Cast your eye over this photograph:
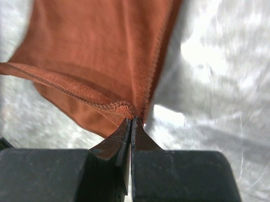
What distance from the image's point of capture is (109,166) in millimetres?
45

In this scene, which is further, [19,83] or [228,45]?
[19,83]

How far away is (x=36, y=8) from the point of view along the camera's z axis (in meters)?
0.306

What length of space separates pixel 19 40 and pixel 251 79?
1.442 ft

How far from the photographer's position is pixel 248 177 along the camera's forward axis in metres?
0.164

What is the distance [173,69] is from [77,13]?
0.172 m

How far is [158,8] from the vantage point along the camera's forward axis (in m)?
0.179

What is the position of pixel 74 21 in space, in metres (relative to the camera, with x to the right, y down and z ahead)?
(-0.098, -0.120, 0.252)

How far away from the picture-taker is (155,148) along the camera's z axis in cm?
7.9

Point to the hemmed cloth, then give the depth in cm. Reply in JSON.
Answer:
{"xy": [97, 46], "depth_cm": 22.6}

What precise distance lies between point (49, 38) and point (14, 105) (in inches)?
9.18

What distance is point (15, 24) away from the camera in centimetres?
36.3

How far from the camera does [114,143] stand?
0.086 meters

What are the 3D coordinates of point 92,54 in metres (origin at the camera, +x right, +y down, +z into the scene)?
(-0.065, -0.065, 0.232)

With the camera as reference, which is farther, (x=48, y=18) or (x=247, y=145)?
(x=48, y=18)

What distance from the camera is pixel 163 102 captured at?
0.664 feet

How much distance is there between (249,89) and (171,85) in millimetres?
77

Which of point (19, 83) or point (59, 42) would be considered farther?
point (19, 83)
